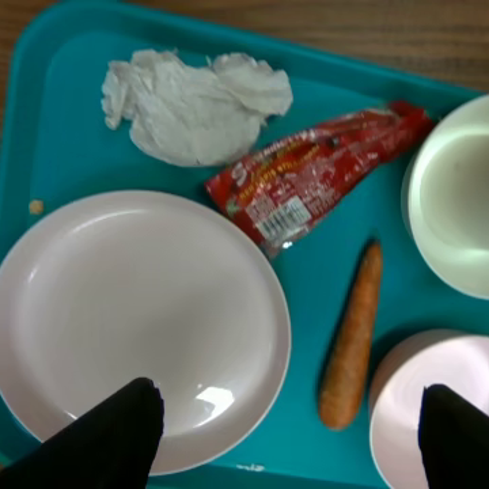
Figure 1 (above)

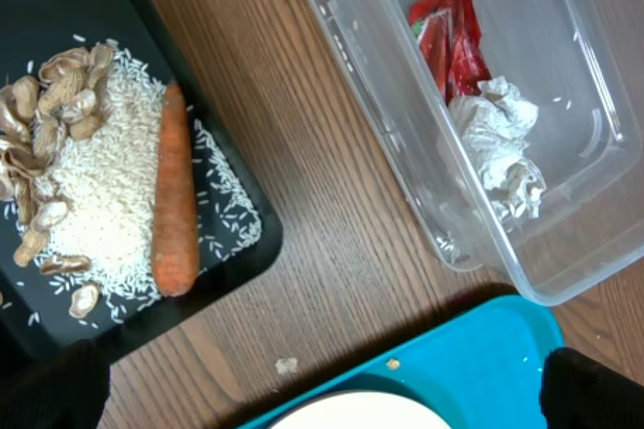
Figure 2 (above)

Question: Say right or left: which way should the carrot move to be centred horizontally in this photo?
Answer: right

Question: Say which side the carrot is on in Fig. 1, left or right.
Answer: right

